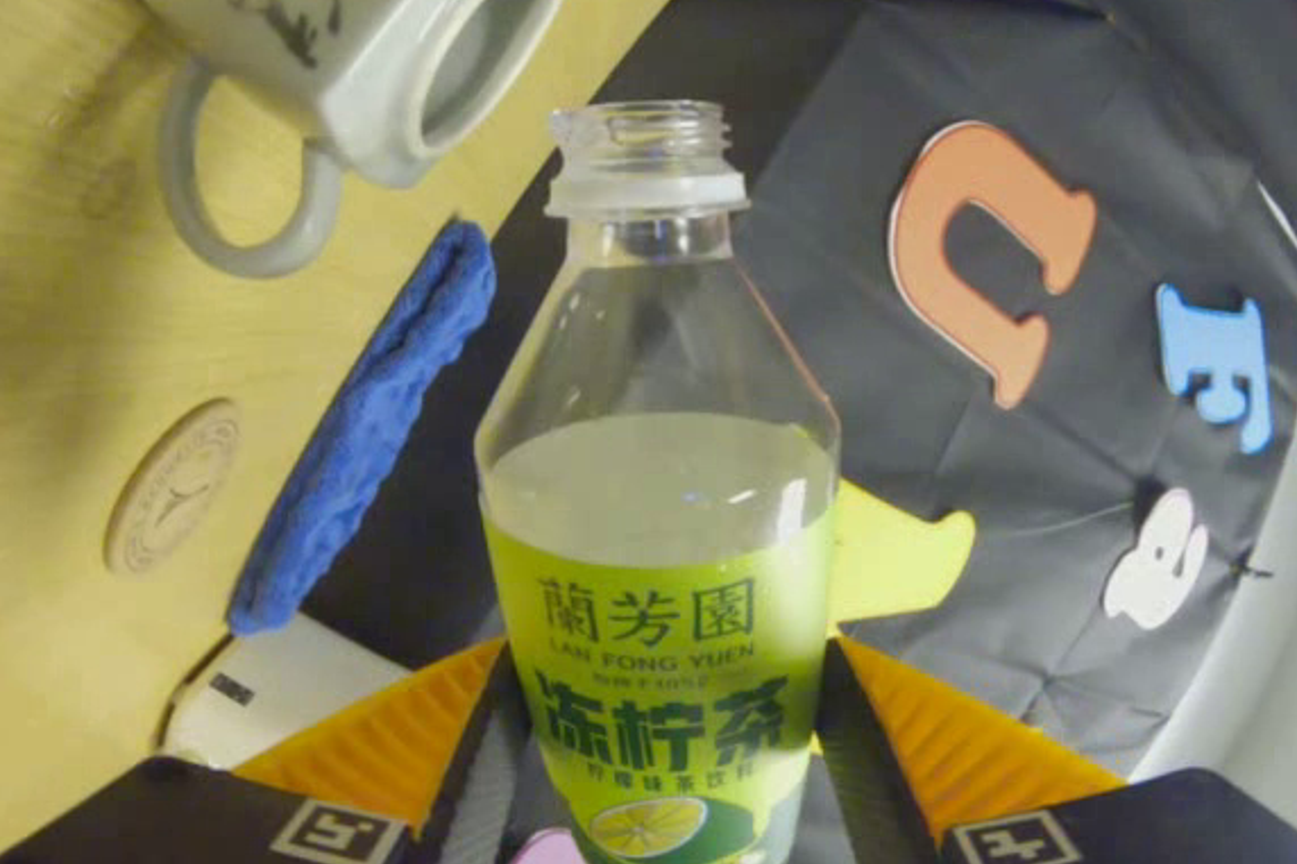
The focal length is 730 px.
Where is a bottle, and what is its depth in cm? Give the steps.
Position in the image: (654, 432)
Endpoints: (481, 491), (830, 508)
Apparent size = √((830 - 481)² + (508 - 491)²) = 349 px
Physical size ≈ 5.2 cm
Distance from the camera = focal length × physical size / apparent size = 730 × 5.2 / 349 = 10.9 cm
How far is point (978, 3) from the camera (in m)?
0.87
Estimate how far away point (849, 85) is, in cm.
77.3
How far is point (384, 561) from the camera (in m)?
0.58
